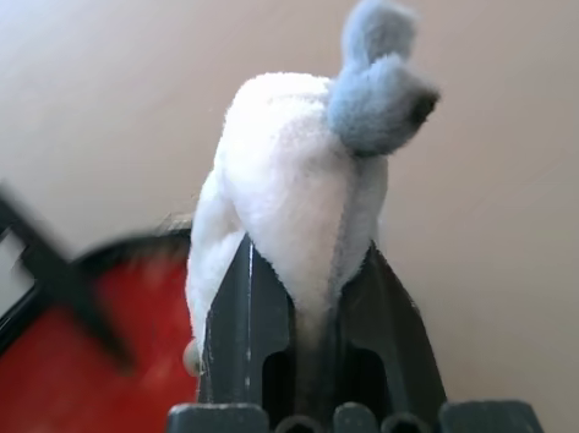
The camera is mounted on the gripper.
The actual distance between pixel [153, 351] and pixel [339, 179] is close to 4.6 in.
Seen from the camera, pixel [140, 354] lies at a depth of 7.2 in.
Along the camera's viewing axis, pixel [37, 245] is 6.9 in out.
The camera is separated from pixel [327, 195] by 3.9 in.
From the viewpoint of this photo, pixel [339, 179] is 3.9 in away.
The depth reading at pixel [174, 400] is 6.7 in.
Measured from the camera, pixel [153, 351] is 7.1 in away.
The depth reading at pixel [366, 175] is 4.0 in.
